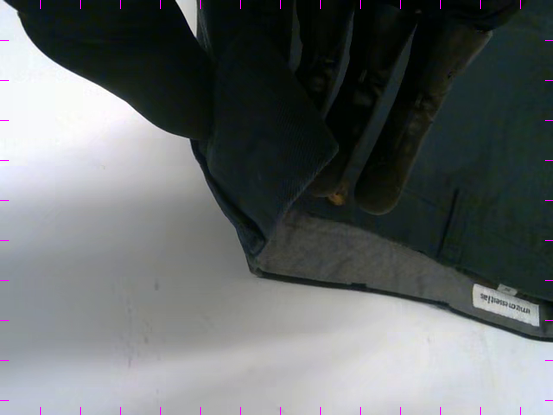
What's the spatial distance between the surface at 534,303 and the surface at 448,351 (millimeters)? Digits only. 87
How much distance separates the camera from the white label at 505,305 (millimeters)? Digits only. 260
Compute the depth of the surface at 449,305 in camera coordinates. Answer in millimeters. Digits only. 249
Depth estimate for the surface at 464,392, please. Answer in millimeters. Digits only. 238
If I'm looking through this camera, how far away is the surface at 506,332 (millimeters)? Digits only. 259
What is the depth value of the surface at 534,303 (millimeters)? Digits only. 264
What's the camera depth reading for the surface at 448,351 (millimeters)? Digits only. 241
